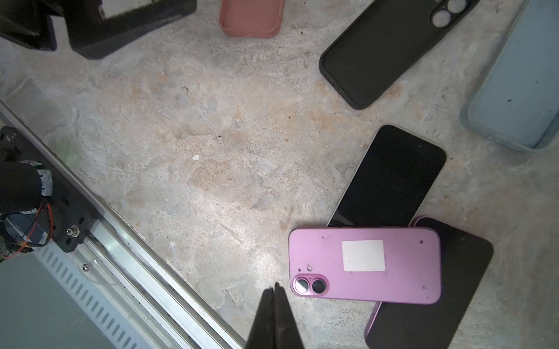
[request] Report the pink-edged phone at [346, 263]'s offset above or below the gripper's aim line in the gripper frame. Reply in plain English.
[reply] The TCP, moving up or down in the gripper's own frame to center on the pink-edged phone at [346, 263], needs to go 0.073 metres down.
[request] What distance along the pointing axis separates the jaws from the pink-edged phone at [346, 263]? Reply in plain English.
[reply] In the pointing direction, the distance still to close between the jaws and the pink-edged phone at [346, 263] is 0.090 metres.
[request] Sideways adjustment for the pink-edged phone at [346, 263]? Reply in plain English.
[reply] The sideways correction needed to align the end effector with the pink-edged phone at [346, 263] is 0.084 metres right.
